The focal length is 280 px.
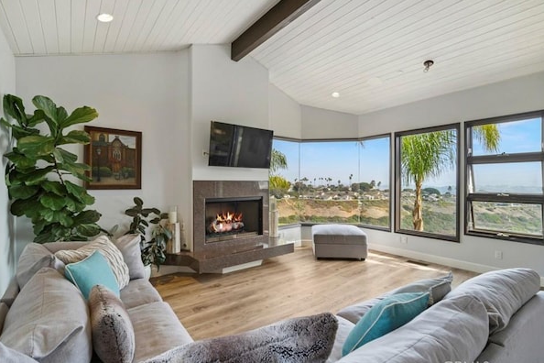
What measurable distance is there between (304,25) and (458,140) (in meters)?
3.05

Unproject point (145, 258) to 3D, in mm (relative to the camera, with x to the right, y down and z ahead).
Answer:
(-1540, 937, 3330)

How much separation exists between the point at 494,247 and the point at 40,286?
516 cm

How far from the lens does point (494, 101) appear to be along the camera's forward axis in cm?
409

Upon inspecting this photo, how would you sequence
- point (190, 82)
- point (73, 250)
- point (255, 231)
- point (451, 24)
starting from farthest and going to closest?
point (255, 231)
point (190, 82)
point (451, 24)
point (73, 250)

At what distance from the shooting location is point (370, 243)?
561cm

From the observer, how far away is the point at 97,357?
1.23m

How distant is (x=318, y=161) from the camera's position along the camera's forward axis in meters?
5.93

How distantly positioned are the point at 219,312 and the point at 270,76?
151 inches

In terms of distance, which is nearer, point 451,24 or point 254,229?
point 451,24

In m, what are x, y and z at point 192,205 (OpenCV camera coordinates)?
(-1.09, 0.33, 3.77)

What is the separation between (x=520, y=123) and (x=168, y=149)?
4947 millimetres

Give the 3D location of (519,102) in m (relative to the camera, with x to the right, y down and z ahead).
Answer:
(3.43, -1.10, 3.86)

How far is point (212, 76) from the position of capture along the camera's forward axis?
13.0ft

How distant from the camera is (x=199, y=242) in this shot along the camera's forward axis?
12.6 feet

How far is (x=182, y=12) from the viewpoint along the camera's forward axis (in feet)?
9.44

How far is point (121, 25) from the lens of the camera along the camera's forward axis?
2808 millimetres

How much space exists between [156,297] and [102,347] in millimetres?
957

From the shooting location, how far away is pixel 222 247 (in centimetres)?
401

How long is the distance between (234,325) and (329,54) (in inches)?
143

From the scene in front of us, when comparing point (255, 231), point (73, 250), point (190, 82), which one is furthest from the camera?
point (255, 231)

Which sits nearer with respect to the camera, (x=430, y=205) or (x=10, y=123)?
(x=10, y=123)

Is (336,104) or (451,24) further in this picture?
(336,104)
